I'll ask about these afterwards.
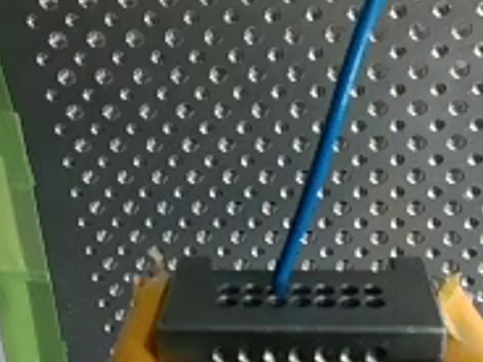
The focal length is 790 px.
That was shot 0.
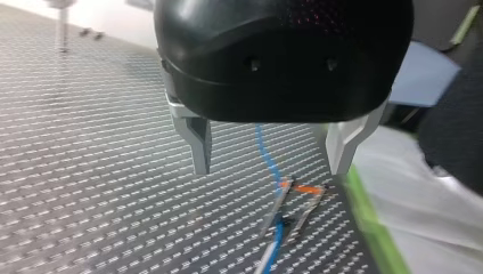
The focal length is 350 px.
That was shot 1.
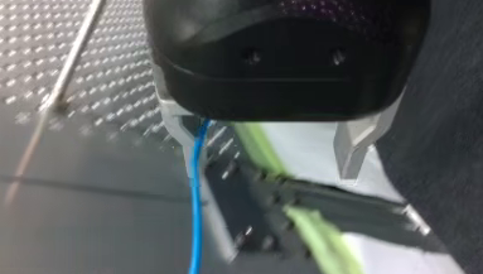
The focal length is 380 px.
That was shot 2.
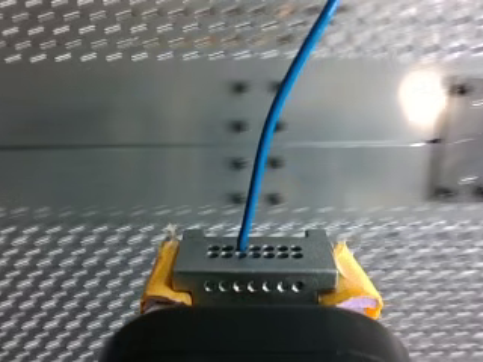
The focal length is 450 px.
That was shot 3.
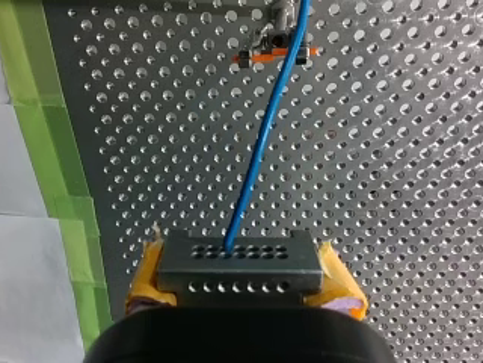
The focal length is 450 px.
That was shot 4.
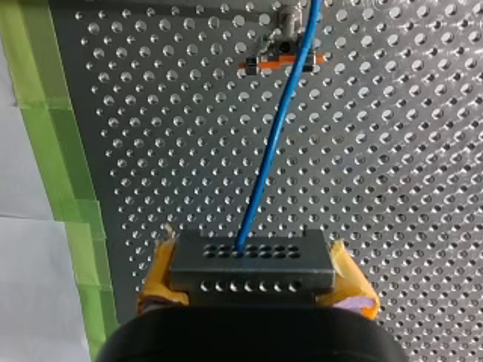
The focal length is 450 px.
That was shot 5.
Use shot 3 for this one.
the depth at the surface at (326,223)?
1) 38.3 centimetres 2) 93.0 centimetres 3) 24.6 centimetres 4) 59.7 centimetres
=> 1) 38.3 centimetres
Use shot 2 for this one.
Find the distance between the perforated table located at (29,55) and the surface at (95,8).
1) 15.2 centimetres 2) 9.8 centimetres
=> 2) 9.8 centimetres
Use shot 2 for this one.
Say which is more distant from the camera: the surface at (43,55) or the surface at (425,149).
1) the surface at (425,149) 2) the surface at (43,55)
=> 1) the surface at (425,149)
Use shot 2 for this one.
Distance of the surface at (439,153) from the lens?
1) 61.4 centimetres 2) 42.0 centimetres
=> 1) 61.4 centimetres
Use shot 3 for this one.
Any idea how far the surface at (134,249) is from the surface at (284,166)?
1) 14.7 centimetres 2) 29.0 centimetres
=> 1) 14.7 centimetres
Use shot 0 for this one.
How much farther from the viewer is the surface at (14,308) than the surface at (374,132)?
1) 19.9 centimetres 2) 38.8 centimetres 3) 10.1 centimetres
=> 3) 10.1 centimetres
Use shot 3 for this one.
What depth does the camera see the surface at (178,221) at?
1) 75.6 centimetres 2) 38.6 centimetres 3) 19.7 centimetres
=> 2) 38.6 centimetres
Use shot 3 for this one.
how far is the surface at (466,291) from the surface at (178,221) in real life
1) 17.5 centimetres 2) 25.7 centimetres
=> 2) 25.7 centimetres
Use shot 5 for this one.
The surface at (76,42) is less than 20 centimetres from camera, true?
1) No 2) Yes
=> 1) No
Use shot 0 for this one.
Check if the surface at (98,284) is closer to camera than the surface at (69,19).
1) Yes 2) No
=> 2) No
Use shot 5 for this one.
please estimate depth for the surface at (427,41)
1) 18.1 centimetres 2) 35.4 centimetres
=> 2) 35.4 centimetres
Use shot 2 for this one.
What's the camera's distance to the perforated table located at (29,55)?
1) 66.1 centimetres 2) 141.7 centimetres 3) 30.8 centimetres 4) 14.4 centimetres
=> 3) 30.8 centimetres
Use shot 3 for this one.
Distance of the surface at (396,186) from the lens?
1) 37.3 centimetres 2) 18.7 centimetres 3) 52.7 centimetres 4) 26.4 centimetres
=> 1) 37.3 centimetres
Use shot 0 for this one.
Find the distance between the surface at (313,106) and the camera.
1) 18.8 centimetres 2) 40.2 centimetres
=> 2) 40.2 centimetres
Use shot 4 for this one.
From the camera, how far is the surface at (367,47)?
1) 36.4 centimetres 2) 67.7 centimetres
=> 1) 36.4 centimetres
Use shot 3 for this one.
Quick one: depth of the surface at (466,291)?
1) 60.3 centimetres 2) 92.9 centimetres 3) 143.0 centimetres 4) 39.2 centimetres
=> 4) 39.2 centimetres
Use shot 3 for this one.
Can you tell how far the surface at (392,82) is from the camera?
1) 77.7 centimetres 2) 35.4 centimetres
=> 2) 35.4 centimetres
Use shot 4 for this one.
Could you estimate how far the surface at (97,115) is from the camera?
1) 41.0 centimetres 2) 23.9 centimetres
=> 1) 41.0 centimetres
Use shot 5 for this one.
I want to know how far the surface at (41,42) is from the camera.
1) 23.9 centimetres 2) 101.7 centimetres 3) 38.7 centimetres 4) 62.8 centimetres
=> 3) 38.7 centimetres
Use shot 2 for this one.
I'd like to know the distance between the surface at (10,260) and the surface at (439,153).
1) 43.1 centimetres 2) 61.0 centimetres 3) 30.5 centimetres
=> 2) 61.0 centimetres
